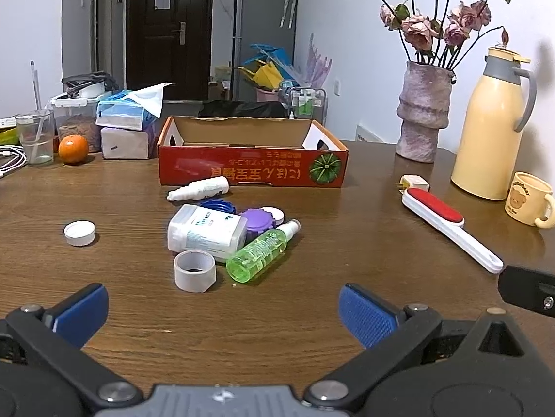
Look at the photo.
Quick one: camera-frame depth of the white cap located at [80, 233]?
44.4 centimeters from the camera.
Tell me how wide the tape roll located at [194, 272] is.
I'd estimate 4.6 centimeters.
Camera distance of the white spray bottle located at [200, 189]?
The white spray bottle located at [200, 189] sits about 56.6 centimeters away.
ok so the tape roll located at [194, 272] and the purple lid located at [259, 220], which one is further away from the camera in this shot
The purple lid, I'd say.
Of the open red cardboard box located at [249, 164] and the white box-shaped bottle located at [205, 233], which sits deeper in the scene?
The open red cardboard box is the farther one.
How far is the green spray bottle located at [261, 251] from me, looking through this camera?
Around 40.5 centimeters.
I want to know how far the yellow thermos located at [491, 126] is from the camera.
Approximately 57.7 centimeters.
